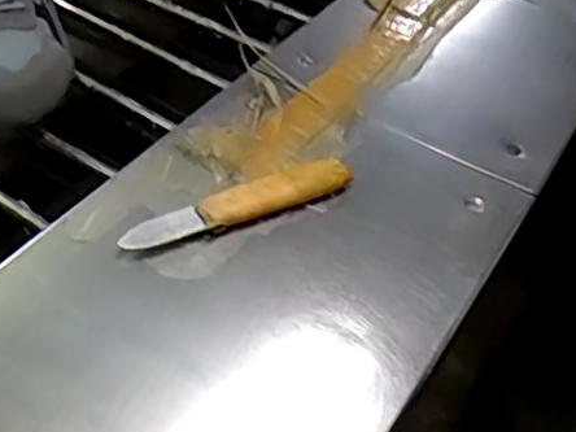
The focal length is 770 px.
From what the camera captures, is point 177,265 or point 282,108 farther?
point 282,108

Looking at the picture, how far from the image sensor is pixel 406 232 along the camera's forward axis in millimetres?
503

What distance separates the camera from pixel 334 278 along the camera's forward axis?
46.5cm

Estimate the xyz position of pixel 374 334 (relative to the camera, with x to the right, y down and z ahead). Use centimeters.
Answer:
(4.8, 6.6, 43.7)

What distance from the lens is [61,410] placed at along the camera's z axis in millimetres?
381

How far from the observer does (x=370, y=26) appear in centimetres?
66.7

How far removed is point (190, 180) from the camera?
1.687ft

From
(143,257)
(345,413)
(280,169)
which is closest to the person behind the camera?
(345,413)

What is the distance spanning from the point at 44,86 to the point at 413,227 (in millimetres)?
283

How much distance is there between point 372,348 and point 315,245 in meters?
0.082

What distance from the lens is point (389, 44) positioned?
0.656 m

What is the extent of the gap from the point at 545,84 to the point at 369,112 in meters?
0.183

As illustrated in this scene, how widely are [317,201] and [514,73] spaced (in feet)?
0.858

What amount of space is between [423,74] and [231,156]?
209 mm

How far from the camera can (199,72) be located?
25.79 inches

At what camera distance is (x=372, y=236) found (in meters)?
0.496

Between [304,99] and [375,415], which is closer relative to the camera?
[375,415]

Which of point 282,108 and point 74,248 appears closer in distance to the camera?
point 74,248

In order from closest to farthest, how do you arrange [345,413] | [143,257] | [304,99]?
[345,413] → [143,257] → [304,99]

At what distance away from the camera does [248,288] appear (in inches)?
17.79

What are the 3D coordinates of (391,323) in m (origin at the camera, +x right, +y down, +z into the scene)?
(0.059, 0.062, 0.447)

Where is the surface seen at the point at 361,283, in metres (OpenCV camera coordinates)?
(0.044, 0.040, 0.466)

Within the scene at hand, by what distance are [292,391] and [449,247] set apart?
153mm
